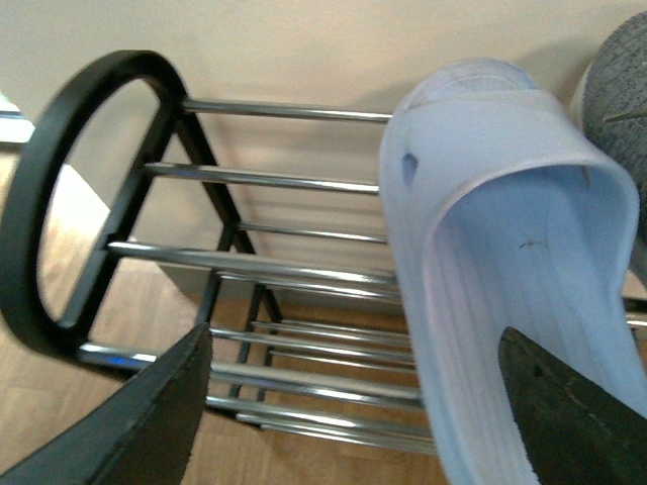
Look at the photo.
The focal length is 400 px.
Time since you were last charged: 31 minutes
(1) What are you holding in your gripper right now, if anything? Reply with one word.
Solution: Nothing
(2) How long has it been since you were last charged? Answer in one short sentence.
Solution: It has been 31 minutes since you were last charged.
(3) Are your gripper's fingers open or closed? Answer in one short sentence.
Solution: Your gripper is open.
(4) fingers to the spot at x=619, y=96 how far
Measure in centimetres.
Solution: 18.4
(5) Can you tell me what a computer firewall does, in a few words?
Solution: Filters network traffic
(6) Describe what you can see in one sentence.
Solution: A pale bluish-white slipper rests on a rack of shiny metal bars with a black frame, beside part of a dark grey item, with a light wall behind and a brown floor below.
